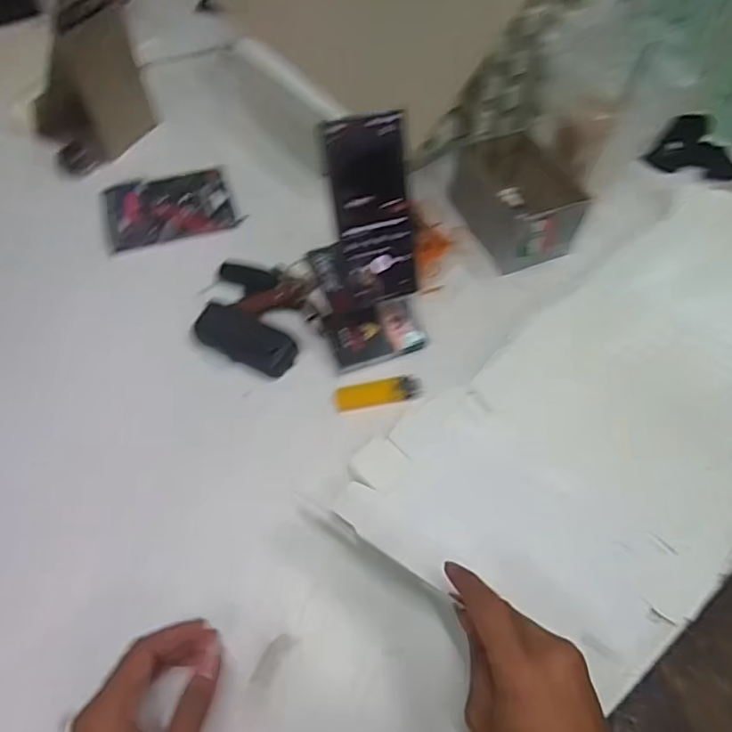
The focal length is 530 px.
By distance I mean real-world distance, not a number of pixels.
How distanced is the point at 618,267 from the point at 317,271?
1.123 feet

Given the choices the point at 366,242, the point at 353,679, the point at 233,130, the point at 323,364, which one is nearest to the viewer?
the point at 353,679

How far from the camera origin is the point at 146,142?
718mm

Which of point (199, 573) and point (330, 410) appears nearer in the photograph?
point (199, 573)

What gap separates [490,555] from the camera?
1.421 feet

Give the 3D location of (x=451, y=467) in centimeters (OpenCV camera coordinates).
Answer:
(7.6, 9.0, 47.1)

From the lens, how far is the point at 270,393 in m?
0.52

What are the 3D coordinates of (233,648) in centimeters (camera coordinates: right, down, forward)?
(-9.8, 21.1, 39.7)

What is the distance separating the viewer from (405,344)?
536mm

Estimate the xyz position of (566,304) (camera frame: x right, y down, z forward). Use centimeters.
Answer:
(21.8, -6.7, 57.9)

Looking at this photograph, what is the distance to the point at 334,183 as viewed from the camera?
0.46m

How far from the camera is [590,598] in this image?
0.42 m

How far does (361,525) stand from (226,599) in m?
0.12

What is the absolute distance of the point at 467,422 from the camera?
498 mm

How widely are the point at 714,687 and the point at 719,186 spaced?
0.89 m

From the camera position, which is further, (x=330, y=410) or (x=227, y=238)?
(x=227, y=238)

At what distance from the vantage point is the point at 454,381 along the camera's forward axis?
20.73 inches

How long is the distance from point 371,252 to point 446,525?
249mm

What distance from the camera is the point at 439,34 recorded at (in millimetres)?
744

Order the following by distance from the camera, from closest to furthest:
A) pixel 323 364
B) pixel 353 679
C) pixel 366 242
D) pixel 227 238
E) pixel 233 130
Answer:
1. pixel 353 679
2. pixel 366 242
3. pixel 323 364
4. pixel 227 238
5. pixel 233 130

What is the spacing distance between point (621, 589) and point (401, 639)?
0.585 ft

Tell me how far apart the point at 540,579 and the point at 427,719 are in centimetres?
13.4

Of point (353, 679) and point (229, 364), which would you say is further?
point (229, 364)
